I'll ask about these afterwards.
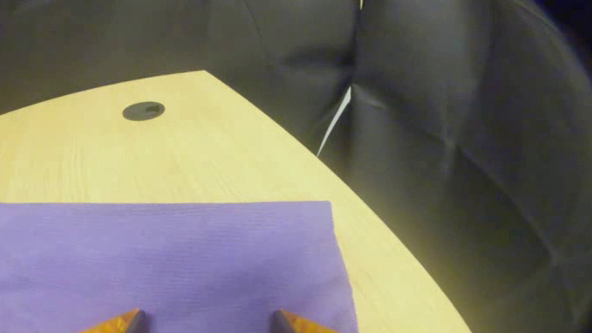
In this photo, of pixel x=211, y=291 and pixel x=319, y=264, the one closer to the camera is pixel x=211, y=291.
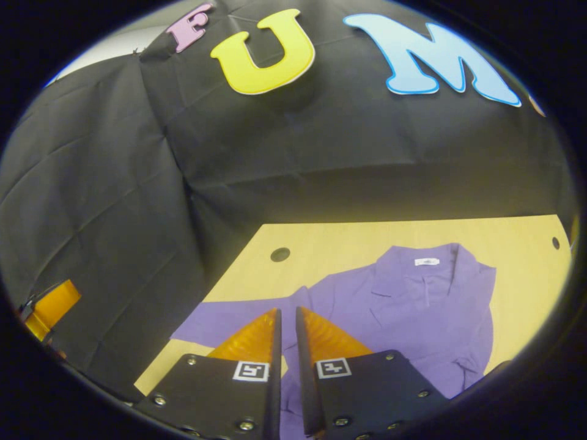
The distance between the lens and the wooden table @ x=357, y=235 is 50 cm.
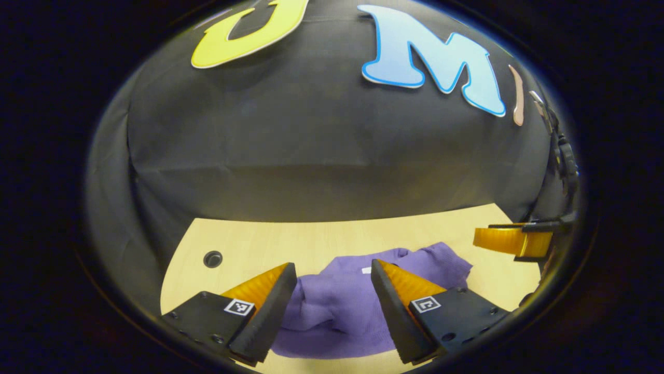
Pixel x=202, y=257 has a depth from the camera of 30 cm.
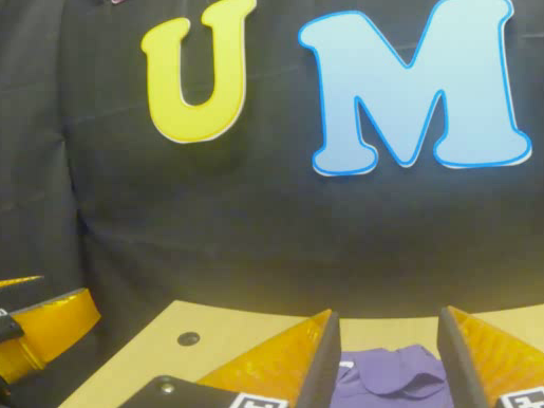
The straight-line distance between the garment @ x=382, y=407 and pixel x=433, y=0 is 73 cm.
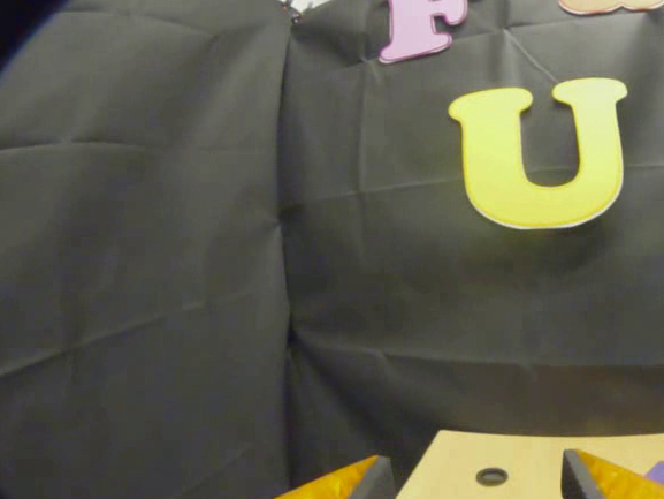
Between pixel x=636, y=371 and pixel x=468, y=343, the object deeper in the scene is pixel x=468, y=343.
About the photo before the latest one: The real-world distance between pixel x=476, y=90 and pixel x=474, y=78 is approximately 2 cm.
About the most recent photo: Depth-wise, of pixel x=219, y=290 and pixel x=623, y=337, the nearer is pixel x=623, y=337.
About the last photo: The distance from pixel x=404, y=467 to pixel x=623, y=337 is 73 cm.
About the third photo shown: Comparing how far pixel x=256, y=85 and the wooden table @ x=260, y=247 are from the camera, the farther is the wooden table @ x=260, y=247.
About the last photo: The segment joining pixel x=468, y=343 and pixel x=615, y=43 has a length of 86 cm.
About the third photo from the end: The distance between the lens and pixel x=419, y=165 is 34 cm.
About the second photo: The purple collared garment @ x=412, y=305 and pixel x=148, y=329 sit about 103 cm from each other.
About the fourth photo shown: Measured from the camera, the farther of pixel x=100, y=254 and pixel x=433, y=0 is pixel x=100, y=254.
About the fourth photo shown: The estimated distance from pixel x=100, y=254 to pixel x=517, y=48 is 114 cm.
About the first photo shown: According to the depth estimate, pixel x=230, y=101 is 35 cm from the camera.
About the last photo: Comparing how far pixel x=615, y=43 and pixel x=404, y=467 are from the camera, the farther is pixel x=404, y=467.
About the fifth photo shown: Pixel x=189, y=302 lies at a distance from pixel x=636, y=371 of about 101 cm.
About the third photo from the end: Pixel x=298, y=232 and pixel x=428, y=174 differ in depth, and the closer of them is pixel x=428, y=174.
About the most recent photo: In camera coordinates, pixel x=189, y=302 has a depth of 85 cm.
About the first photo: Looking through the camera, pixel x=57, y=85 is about 31 cm away.
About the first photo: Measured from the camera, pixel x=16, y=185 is 15 cm away.
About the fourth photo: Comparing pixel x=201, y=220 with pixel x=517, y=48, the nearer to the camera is pixel x=517, y=48.
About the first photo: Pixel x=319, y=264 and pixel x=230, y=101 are 27 cm apart.
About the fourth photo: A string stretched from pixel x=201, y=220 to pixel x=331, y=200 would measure 31 cm.
